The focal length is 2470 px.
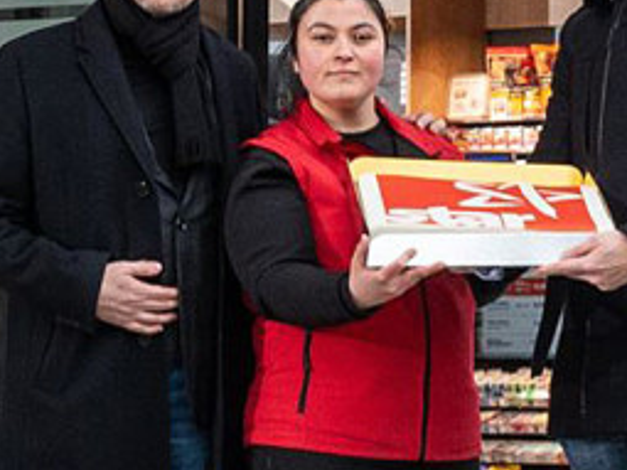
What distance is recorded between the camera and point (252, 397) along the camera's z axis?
10.8 ft

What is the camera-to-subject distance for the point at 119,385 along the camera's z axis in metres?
3.40

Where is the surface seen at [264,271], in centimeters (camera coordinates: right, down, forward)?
(-6, 5, 314)

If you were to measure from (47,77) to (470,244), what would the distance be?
79 cm

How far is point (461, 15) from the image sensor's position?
11.1 metres

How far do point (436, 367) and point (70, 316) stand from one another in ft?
1.73

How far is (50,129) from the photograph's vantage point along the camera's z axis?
11.2ft

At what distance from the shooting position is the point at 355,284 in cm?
299

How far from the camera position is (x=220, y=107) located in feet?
11.5

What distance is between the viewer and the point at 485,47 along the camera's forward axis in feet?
36.9

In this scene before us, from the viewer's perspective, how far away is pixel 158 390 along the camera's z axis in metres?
3.42

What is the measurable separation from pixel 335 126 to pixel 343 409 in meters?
0.39

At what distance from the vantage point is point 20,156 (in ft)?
11.3

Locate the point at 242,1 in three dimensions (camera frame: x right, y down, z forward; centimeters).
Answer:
(-21, -68, 716)

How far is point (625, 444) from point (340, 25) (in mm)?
663

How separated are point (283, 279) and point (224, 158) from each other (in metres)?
0.43

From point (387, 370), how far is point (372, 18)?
18.3 inches

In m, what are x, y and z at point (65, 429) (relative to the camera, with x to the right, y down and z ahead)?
(-0.34, 0.27, 3.42)
